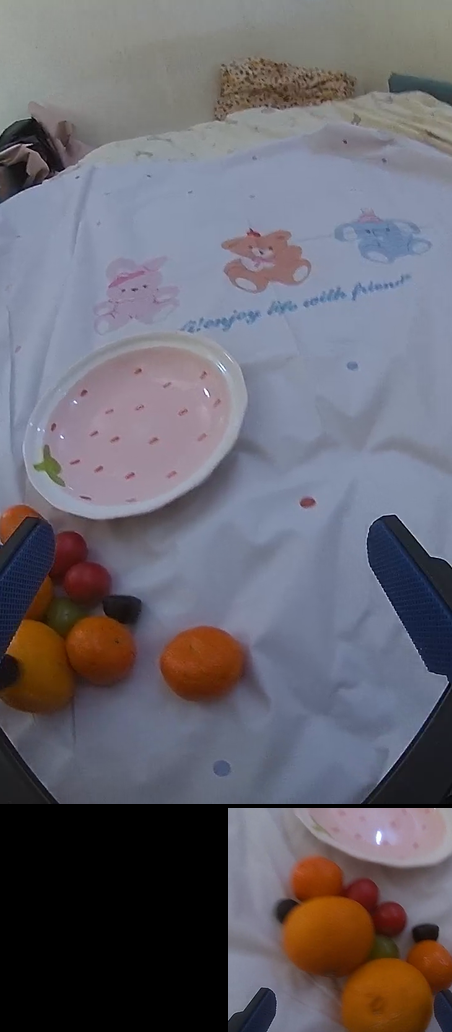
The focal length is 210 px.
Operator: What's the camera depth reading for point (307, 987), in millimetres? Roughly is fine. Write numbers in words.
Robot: One hundred fifty-one millimetres.
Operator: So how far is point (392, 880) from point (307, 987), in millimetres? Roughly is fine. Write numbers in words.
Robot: One hundred twenty-seven millimetres.
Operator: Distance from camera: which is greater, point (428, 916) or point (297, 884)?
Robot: Point (428, 916).
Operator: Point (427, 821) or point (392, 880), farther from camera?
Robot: Point (427, 821).
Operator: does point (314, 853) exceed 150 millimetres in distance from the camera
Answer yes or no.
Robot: Yes.
